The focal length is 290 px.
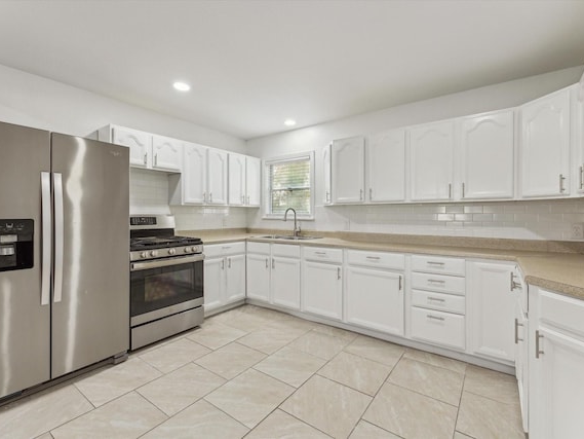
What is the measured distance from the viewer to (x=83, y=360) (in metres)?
2.19

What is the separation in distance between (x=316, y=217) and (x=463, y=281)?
6.81 ft

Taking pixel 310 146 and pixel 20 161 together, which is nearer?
pixel 20 161

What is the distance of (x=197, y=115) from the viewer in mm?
3775

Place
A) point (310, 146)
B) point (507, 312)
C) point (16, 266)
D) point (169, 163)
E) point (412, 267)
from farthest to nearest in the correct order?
point (310, 146) > point (169, 163) > point (412, 267) > point (507, 312) > point (16, 266)

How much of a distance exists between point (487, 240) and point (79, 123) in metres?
4.21

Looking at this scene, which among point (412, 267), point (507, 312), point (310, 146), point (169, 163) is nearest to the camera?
point (507, 312)

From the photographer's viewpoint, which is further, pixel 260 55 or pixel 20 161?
pixel 260 55

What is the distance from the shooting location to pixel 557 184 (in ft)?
7.45

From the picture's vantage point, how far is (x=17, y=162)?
187cm

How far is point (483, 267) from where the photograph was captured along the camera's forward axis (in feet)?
7.94

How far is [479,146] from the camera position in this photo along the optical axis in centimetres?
269

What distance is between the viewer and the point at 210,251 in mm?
3475

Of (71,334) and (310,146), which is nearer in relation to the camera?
(71,334)

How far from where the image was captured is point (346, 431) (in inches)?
67.6

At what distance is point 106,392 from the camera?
203 cm

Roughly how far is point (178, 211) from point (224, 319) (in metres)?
1.53

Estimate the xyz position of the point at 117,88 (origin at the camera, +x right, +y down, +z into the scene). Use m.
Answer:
(-1.79, -1.34, 2.96)

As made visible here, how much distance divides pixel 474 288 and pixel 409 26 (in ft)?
6.74

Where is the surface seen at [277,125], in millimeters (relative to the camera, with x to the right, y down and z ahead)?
(-209, -1339, 4203)

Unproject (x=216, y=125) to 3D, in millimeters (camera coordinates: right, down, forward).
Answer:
(-1100, -1349, 4210)

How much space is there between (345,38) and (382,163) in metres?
1.44

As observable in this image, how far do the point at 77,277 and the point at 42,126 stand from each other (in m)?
1.57
